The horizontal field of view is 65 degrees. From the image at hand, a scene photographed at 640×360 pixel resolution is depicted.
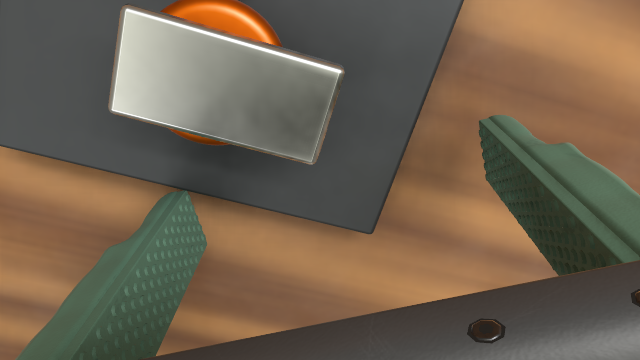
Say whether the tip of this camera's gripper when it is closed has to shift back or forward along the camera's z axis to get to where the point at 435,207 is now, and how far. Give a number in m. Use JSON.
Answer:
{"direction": "forward", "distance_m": 0.028}

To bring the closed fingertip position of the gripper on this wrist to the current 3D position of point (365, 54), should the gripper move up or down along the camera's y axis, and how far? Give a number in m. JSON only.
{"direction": "up", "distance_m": 0.043}

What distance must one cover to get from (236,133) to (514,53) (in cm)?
11.1

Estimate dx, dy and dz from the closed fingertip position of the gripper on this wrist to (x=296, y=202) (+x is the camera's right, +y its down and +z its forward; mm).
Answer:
(-14, 6, 2)

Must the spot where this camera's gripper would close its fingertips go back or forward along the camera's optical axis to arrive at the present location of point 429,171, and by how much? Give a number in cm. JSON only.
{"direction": "forward", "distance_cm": 2.1}

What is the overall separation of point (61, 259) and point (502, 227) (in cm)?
19.1

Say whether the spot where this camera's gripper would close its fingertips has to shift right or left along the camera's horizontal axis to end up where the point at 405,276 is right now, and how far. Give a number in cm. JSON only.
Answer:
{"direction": "right", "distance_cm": 3.3}

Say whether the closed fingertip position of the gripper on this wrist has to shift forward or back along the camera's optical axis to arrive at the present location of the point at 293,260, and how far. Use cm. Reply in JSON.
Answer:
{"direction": "forward", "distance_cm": 3.6}

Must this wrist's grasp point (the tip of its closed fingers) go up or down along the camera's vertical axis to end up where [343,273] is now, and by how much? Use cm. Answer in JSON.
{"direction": "down", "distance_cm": 4.0}

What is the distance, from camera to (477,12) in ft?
0.594

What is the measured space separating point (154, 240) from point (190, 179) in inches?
1.37

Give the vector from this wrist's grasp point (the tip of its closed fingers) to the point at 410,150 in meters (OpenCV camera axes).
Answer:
(0.031, -0.014, 0.017)

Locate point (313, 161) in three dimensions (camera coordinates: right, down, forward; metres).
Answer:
(-0.002, -0.005, 0.147)

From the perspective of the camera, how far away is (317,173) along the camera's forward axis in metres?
0.183

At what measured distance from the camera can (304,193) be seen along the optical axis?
186 millimetres

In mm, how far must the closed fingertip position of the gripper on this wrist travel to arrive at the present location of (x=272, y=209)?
25

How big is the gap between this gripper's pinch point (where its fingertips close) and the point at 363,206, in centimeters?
1.4

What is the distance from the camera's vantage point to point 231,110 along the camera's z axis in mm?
139

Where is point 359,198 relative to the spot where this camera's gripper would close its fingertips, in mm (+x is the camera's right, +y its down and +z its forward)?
(9, 5, 2)

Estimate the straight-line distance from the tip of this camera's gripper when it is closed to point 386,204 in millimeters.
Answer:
36
